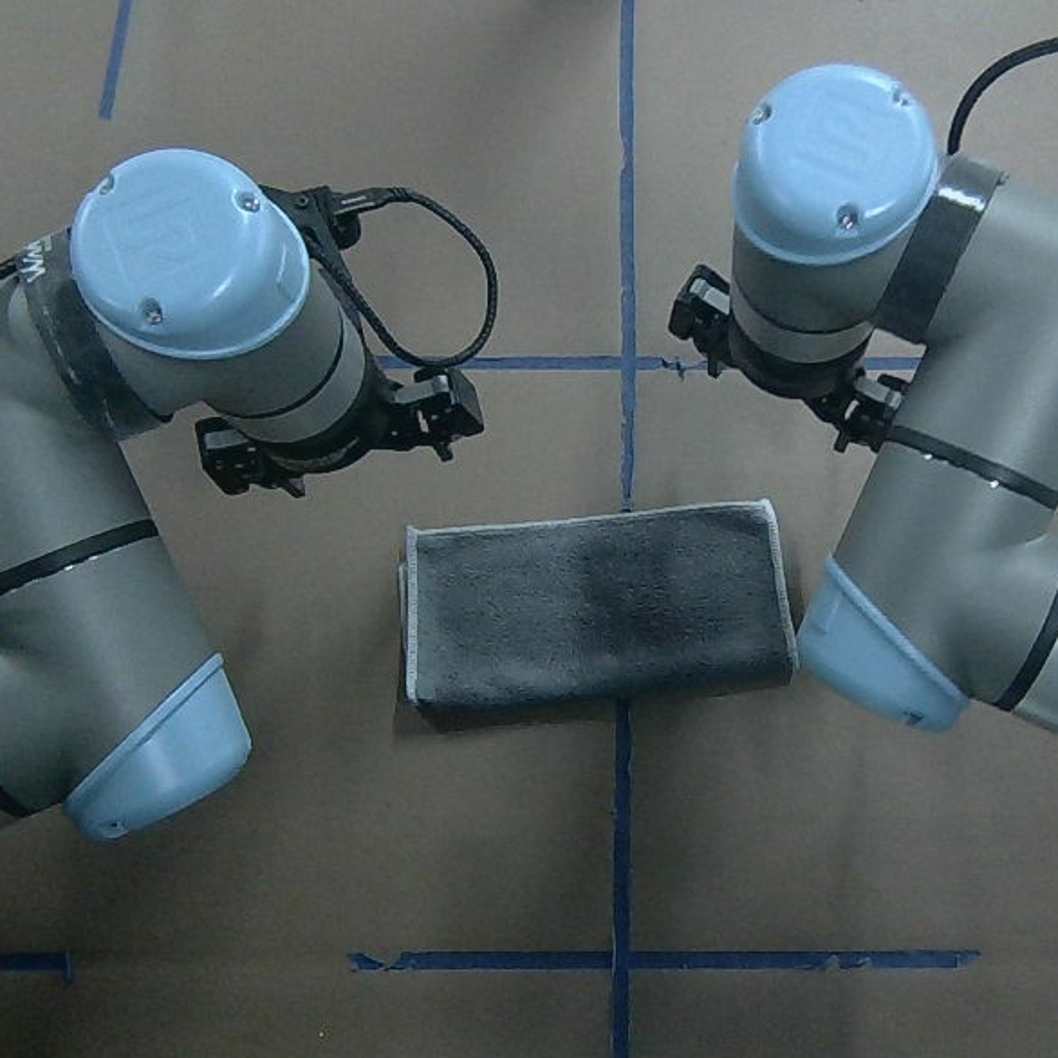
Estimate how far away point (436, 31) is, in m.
0.996
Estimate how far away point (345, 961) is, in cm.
75.7
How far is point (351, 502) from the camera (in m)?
0.857
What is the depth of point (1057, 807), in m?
0.791
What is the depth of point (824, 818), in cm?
78.8
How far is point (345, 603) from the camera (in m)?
0.832
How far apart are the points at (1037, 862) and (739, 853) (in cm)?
18.5
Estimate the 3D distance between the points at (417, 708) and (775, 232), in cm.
43.7
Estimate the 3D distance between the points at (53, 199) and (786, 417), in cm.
56.6
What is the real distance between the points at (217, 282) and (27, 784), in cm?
20.6
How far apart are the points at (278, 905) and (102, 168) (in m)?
0.559
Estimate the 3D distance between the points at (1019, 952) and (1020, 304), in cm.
44.5
